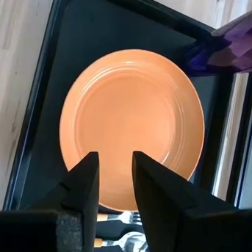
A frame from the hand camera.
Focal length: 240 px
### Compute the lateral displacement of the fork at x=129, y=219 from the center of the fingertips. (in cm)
right 4.6

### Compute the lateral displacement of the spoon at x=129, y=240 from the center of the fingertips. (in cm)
right 4.5

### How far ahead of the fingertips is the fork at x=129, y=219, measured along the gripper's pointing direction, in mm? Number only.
221

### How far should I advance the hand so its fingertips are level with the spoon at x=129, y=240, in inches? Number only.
8.0

